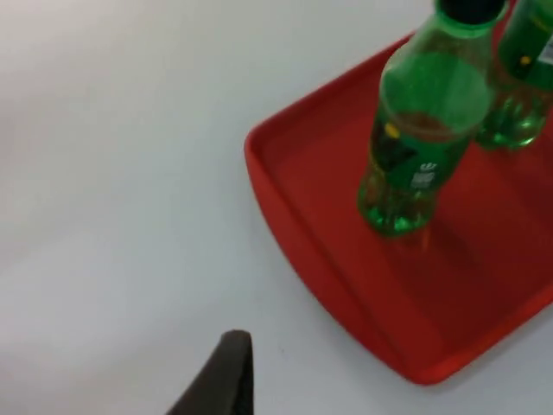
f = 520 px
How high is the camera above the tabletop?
It's 41.5 cm up.
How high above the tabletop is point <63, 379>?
Its height is 0.0 cm.
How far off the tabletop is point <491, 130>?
It's 2.3 cm up.
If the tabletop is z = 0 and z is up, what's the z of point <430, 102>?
It's 17.3 cm up.
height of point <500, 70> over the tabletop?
It's 8.4 cm up.
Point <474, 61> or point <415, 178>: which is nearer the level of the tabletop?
Point <415, 178> is lower.
